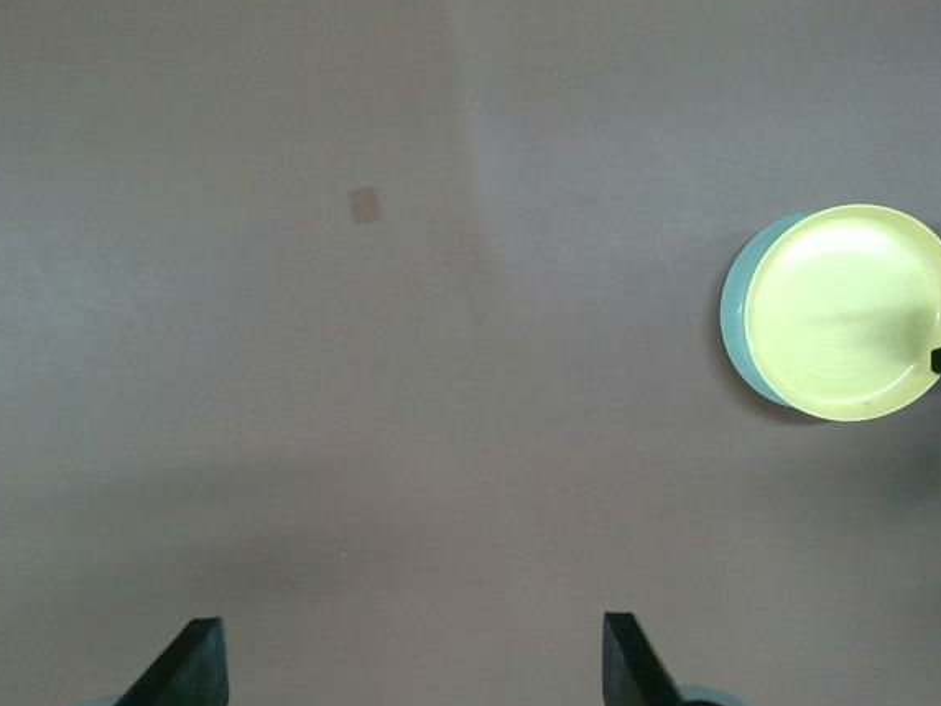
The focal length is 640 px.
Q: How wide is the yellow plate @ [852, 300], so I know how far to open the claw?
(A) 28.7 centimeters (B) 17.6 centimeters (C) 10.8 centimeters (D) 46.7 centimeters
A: B
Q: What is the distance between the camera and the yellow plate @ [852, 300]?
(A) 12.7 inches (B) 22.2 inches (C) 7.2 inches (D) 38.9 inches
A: B
